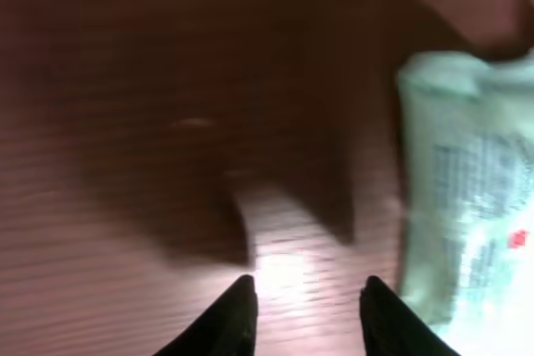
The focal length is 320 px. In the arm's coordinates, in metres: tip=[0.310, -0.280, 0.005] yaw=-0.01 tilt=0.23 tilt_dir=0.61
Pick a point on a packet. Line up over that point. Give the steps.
Packet: at (500, 198)
Spot straight below the gripper: (295, 268)
Gap right in the image ≈ 0.047 m
Gap up in the image ≈ 0.033 m
Image right, in the arm's axes = (cos(yaw), sin(yaw)) = (cos(-0.01), sin(-0.01)) = (1.000, -0.010)
Image up, in the arm's axes = (-sin(yaw), cos(yaw)) = (0.010, 1.000)
Move = gap right × image right + gap up × image up = 0.047 × (1.000, -0.010) + 0.033 × (0.010, 1.000) = (0.047, 0.033) m
Target = tip + move = (0.310, -0.280) + (0.047, 0.033) = (0.357, -0.247) m
Distance to move = √(0.047² + 0.033²) = 0.057 m
Lined up to begin with (within 0.02 m)? 0.057 ≥ 0.02, so no
